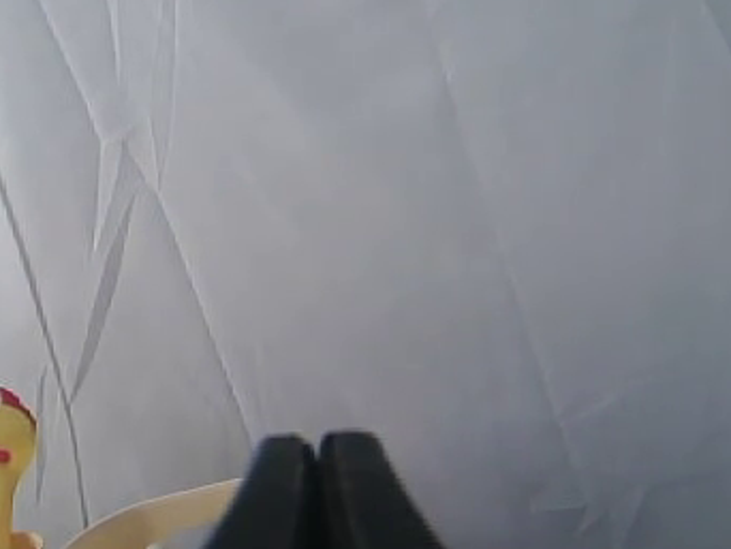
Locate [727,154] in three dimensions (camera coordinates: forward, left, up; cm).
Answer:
(76.7, -25.9, 8.6)

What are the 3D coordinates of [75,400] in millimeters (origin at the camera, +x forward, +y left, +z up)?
(879, 243, -106)

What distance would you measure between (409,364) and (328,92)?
22.4 centimetres

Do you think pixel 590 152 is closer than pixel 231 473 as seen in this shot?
Yes

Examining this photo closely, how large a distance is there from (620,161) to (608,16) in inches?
4.14

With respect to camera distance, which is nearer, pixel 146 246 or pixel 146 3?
pixel 146 3

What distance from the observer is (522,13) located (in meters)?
0.753

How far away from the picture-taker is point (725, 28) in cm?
74.2

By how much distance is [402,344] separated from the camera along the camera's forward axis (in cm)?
83.7

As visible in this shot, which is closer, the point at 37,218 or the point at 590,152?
the point at 590,152

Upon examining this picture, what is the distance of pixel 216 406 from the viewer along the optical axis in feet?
2.849

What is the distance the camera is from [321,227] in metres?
0.815

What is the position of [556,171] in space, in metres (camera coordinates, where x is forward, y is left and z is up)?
(0.784, -0.141, 0.076)

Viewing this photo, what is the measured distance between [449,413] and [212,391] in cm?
19.4

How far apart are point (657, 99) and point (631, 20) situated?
0.195 feet

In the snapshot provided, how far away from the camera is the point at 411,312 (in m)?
0.828

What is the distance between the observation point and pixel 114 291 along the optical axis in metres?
0.847

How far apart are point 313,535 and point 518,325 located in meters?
0.738

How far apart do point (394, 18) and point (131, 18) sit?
0.199 m

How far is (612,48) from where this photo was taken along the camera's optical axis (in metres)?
0.754

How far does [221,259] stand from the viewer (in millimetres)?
830
